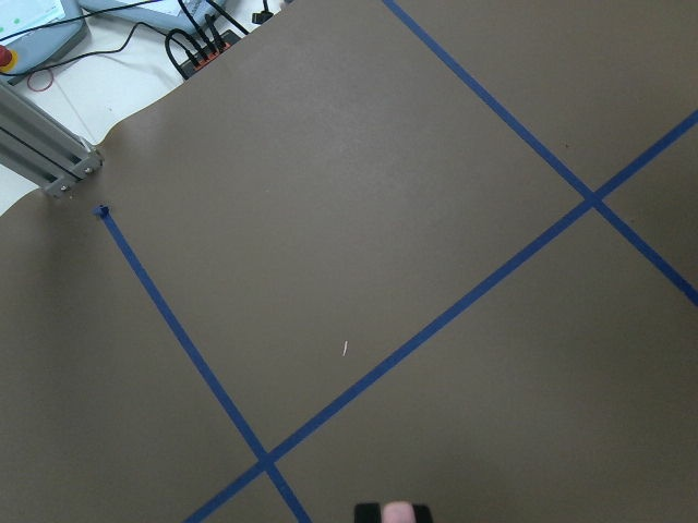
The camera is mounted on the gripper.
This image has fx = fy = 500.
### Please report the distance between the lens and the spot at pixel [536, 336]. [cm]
45.5 cm

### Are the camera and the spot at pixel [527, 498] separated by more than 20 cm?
yes

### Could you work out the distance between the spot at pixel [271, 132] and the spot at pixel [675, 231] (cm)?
41.2 cm

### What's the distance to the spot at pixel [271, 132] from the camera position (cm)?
55.4 cm

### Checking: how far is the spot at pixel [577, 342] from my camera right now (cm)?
44.8 cm

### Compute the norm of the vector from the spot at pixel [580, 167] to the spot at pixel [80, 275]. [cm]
52.8 cm

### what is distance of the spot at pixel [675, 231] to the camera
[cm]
46.0 cm

